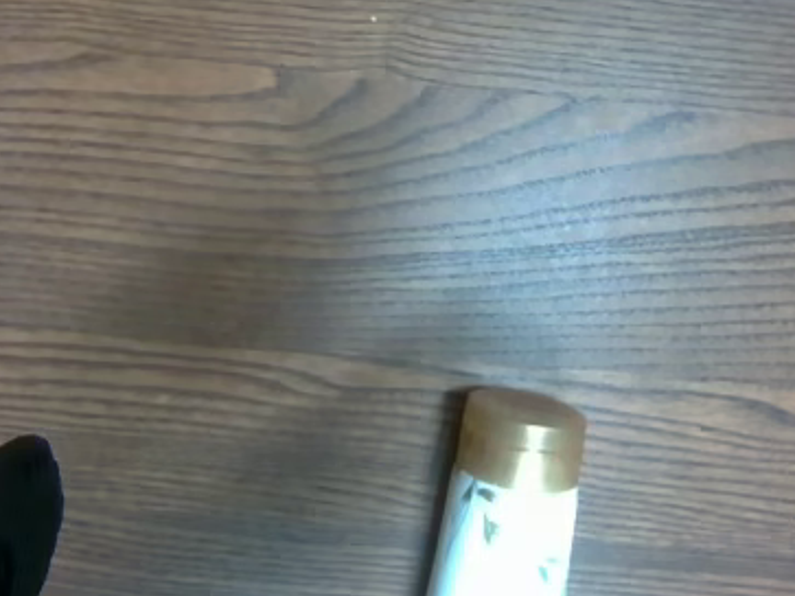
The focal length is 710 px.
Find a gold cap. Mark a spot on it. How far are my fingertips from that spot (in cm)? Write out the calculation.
Where the fingertips would meet: at (416, 480), depth: about 9.5 cm
Gold cap: at (520, 430), depth: about 26.0 cm
Ahead = object depth - fingertip depth = 26.0 - 9.5 = 16.5 cm
Right of the fingertips: about 3.6 cm
Down from the fingertips: about 4.0 cm
Total distance = sqrt(ahead^2 + right^2 + down^2) = sqrt(16.5^2 + 3.6^2 + 4.0^2) = 17.4 cm
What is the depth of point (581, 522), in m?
0.30
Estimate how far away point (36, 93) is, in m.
0.31
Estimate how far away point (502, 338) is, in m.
0.31
